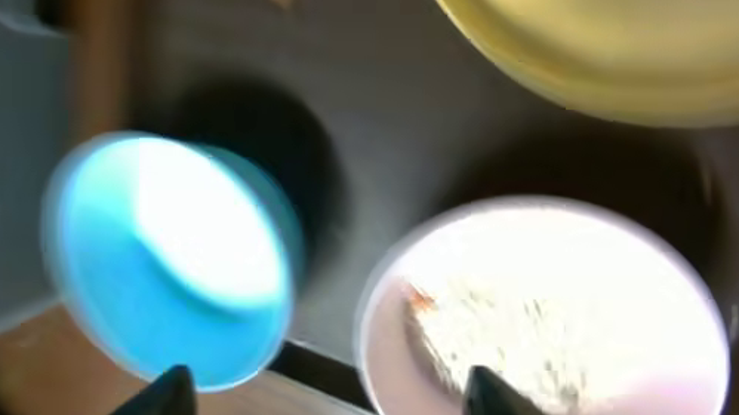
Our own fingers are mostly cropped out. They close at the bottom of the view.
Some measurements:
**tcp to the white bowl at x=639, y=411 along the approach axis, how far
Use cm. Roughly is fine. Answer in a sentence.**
Projected onto the approach axis, the distance from the fingertips to the white bowl at x=639, y=411 comes to 6 cm.

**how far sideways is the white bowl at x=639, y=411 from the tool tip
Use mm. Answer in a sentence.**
Relative to the jaws, the side-to-side position of the white bowl at x=639, y=411 is 116 mm to the right.

